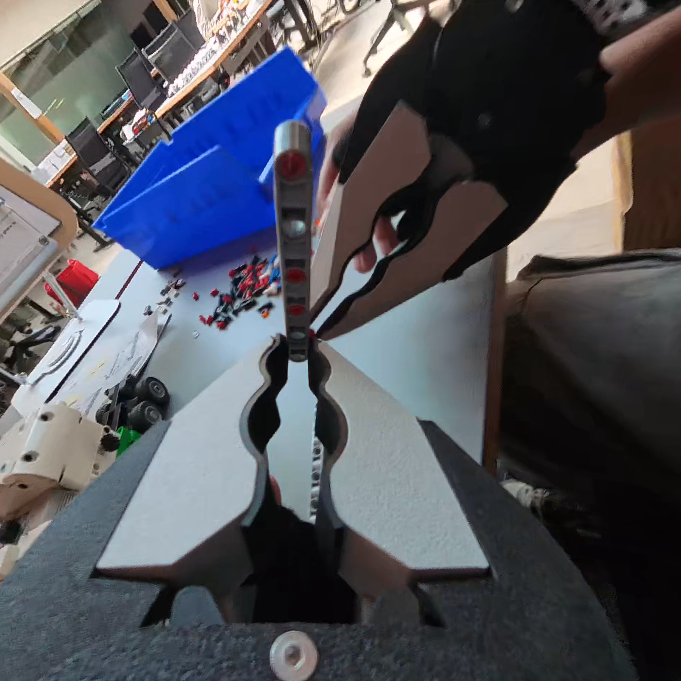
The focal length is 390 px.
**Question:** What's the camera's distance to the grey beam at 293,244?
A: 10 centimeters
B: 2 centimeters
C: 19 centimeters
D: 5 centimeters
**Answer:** A: 10 centimeters

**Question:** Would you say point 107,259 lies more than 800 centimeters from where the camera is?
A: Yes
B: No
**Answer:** B: No

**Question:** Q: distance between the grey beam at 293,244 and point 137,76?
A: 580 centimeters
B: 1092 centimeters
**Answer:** A: 580 centimeters

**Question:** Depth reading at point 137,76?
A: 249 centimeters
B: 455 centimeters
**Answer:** B: 455 centimeters

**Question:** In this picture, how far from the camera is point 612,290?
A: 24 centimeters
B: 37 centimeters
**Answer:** B: 37 centimeters

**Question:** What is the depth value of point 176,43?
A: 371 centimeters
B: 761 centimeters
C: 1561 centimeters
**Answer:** A: 371 centimeters

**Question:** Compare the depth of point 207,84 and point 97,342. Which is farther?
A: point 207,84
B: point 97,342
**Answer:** A: point 207,84

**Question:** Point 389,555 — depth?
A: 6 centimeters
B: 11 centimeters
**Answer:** A: 6 centimeters

